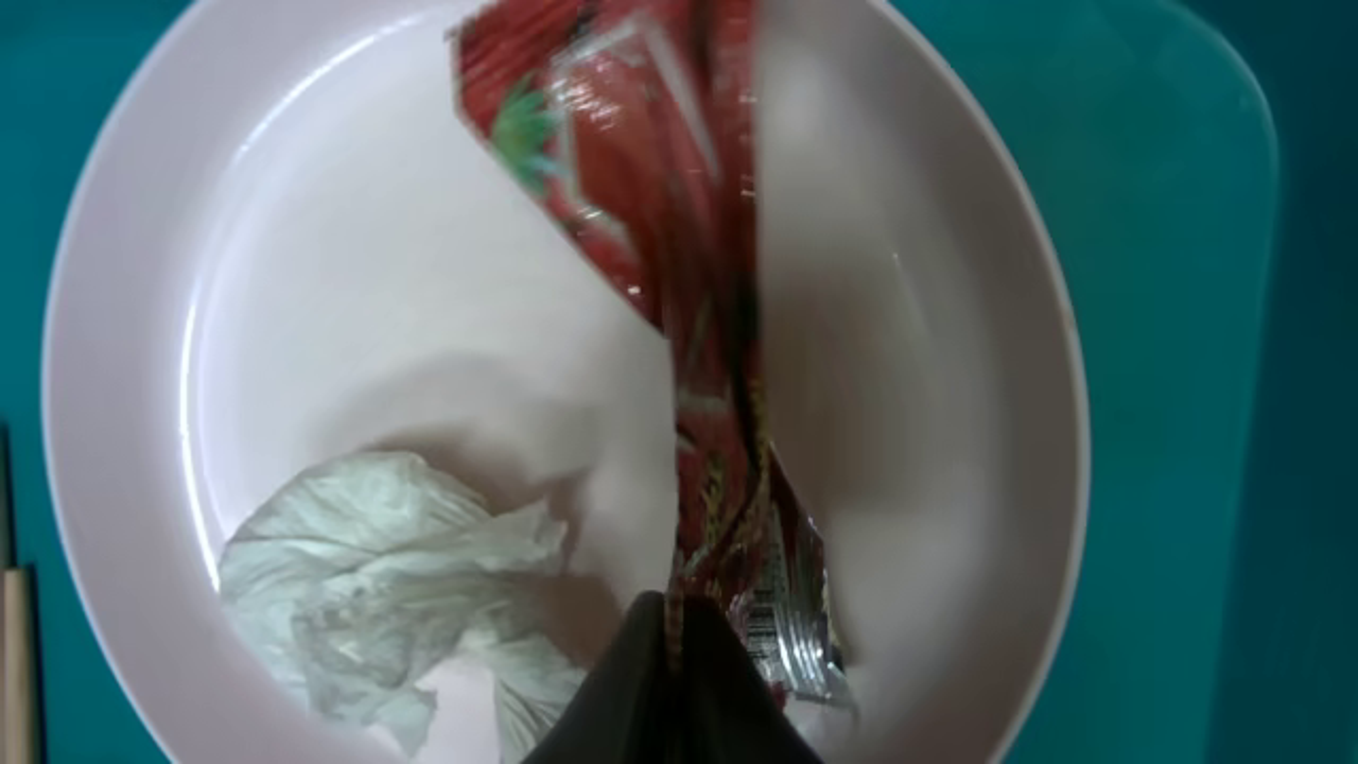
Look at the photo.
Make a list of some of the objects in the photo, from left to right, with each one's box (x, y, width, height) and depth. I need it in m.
1. teal plastic tray: [0, 0, 1358, 764], 0.108 m
2. white plate: [45, 0, 1044, 764], 0.131 m
3. crumpled white tissue: [219, 452, 365, 312], 0.124 m

